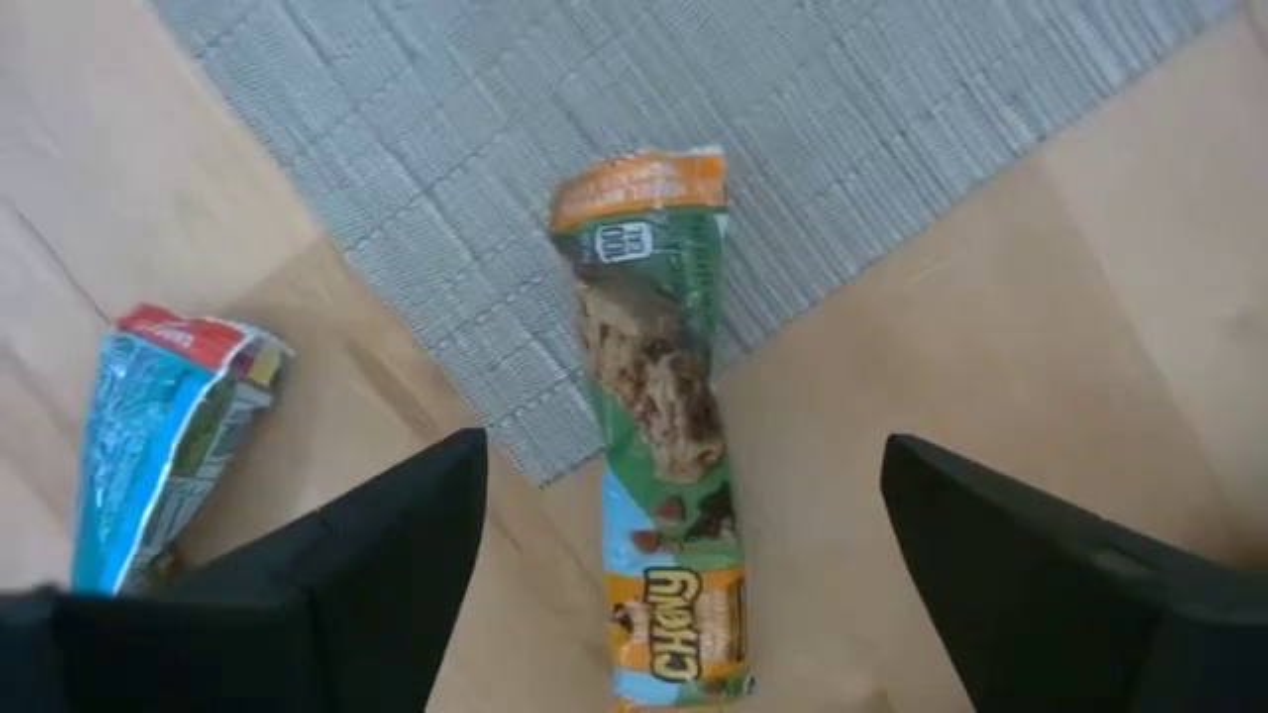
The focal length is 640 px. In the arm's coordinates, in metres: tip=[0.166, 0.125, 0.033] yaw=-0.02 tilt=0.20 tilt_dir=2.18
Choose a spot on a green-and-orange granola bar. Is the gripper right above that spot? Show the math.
Green-and-orange granola bar: pixel (654, 397)
Where the gripper would land: (694, 431)
Offset right in the image: about -0.008 m
Offset up in the image: about 0.007 m
Image right, in the arm's axes = (cos(yaw), sin(yaw)) = (cos(-0.02), sin(-0.02)) = (1.000, -0.020)
Image up, in the arm's axes = (-sin(yaw), cos(yaw)) = (0.020, 1.000)
Move = offset right * image right + offset up * image up = -0.008 * (1.000, -0.020) + 0.007 * (0.020, 1.000) = (-0.008, 0.007) m
New position = tip + move = (0.166, 0.125) + (-0.008, 0.007) = (0.158, 0.132) m
Distance to move = sqrt((-0.008)^2 + 0.007^2) = 0.011 m
Lined up (within 0.02 m)? 0.011 < 0.02, so yes
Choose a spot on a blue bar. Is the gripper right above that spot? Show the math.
Blue bar: pixel (161, 446)
Where the gripper would land: (694, 431)
Offset right in the image: about -0.112 m
Offset up in the image: about -0.007 m
Image right, in the arm's axes = (cos(yaw), sin(yaw)) = (cos(-0.02), sin(-0.02)) = (1.000, -0.020)
Image up, in the arm's axes = (-sin(yaw), cos(yaw)) = (0.020, 1.000)
Move = offset right * image right + offset up * image up = -0.112 * (1.000, -0.020) + (-0.007) * (0.020, 1.000) = (-0.112, -0.005) m
New position = tip + move = (0.166, 0.125) + (-0.112, -0.005) = (0.054, 0.120) m
Distance to move = sqrt((-0.112)^2 + (-0.005)^2) = 0.112 m
Lined up (within 0.02 m)? 0.112 >= 0.02, so no
